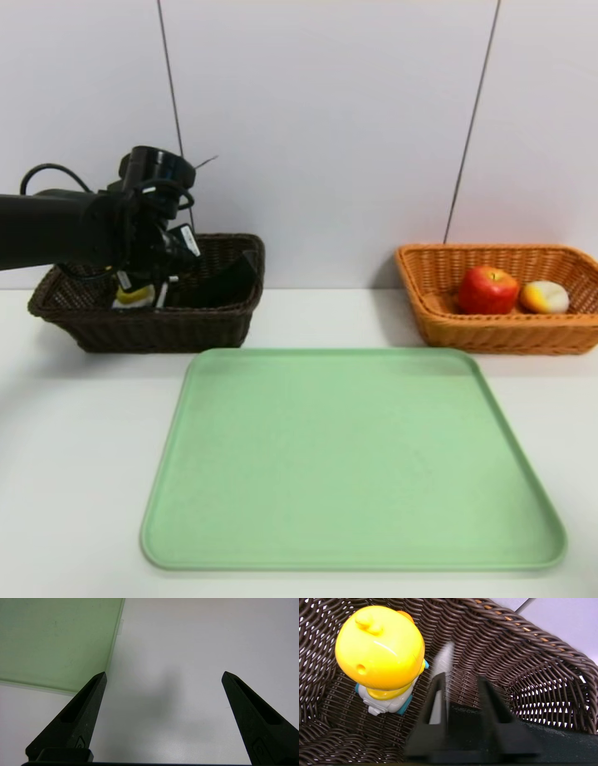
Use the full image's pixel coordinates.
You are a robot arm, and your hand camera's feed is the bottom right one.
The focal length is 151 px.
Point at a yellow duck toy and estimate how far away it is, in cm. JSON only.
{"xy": [379, 647], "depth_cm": 7.6}
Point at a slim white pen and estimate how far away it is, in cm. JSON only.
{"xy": [443, 658], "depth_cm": 20.6}
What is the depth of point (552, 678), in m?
0.17
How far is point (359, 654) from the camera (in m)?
0.07
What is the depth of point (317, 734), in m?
0.14
